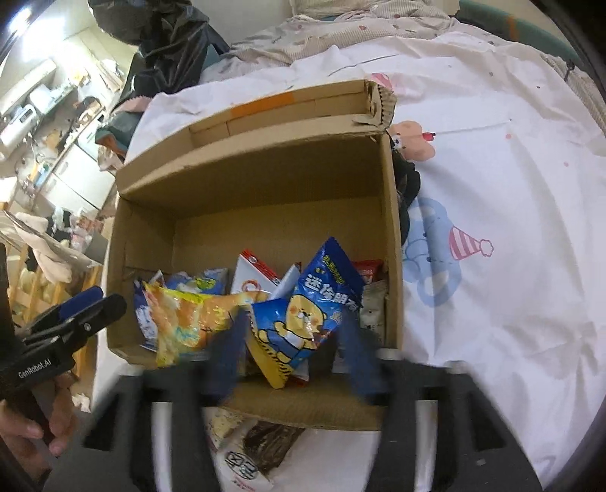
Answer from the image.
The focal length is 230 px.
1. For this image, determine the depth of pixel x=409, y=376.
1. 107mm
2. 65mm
2.
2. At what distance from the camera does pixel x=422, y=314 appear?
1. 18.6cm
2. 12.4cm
1.
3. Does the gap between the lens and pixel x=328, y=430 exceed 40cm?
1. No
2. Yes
1.
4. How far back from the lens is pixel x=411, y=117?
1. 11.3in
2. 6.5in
1.
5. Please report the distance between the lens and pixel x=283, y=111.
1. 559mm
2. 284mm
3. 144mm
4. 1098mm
2.
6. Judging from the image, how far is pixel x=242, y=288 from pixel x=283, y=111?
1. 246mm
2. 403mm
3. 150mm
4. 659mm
1.
